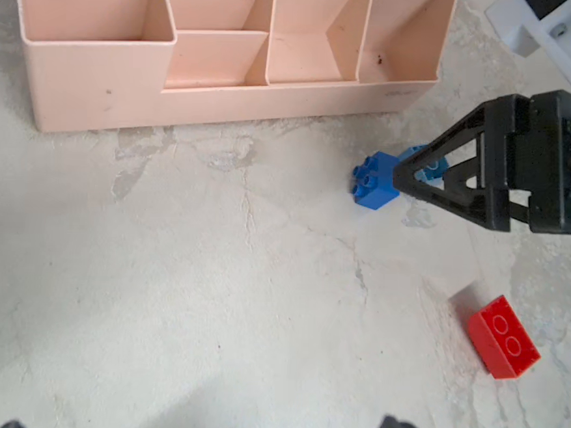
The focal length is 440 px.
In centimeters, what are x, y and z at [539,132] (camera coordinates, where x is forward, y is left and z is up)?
(24.7, -12.6, 4.0)

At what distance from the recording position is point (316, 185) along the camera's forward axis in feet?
1.179

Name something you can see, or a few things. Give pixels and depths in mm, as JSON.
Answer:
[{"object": "pink desk organiser", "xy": [95, 88], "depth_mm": 247}]

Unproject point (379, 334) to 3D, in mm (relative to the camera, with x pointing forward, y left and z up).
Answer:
(337, -64, -81)

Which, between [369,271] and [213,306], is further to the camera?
[369,271]

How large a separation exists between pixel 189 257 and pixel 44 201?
0.102 meters

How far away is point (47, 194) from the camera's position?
26.6 centimetres

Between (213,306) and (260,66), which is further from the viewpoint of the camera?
(260,66)

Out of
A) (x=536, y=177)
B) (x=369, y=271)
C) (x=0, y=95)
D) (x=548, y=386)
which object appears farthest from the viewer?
(x=548, y=386)

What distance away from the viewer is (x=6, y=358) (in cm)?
22.7

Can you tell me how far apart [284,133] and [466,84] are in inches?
9.09

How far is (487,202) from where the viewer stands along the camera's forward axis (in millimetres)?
281

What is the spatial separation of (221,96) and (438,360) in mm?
242

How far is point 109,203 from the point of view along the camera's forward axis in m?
0.282

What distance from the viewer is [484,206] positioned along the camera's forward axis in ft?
0.935

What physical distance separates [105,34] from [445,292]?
0.317m

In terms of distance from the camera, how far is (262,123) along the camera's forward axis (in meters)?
0.358

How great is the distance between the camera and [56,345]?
241mm
